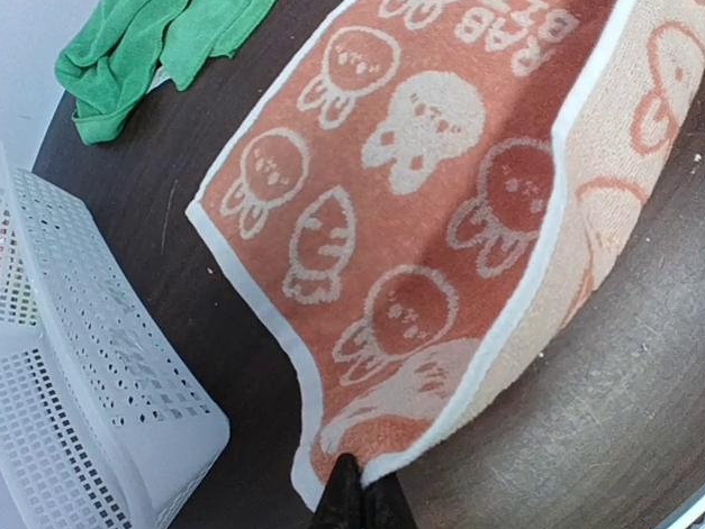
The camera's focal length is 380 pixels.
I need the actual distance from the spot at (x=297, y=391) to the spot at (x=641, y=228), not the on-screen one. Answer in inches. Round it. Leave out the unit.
8

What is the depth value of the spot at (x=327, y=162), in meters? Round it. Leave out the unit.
0.19

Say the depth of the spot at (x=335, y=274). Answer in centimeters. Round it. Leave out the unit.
19

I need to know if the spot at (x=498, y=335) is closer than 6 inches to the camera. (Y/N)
Y

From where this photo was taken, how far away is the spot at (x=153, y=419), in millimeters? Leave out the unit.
154

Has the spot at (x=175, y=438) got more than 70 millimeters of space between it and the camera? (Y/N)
Y

